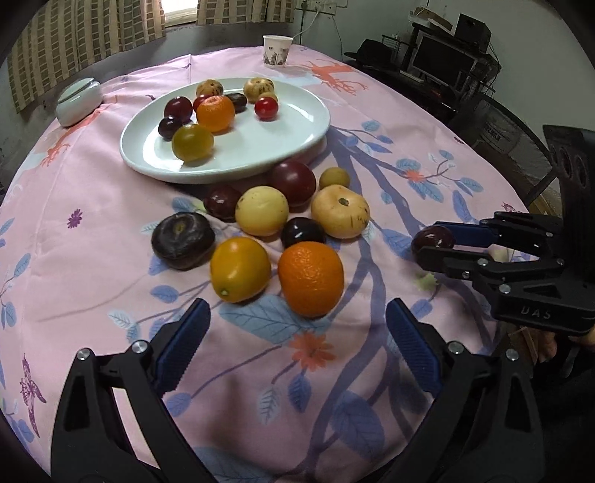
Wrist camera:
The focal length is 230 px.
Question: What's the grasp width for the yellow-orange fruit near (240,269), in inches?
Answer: 1.4 inches

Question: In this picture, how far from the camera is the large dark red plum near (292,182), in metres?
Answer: 0.171 metres

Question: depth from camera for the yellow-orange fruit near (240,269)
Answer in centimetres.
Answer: 12.1 centimetres

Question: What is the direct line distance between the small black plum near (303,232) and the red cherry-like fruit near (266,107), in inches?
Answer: 7.4 inches

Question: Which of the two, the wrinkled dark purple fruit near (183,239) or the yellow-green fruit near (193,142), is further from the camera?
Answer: The yellow-green fruit

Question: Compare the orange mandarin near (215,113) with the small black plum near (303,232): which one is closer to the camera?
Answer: The small black plum

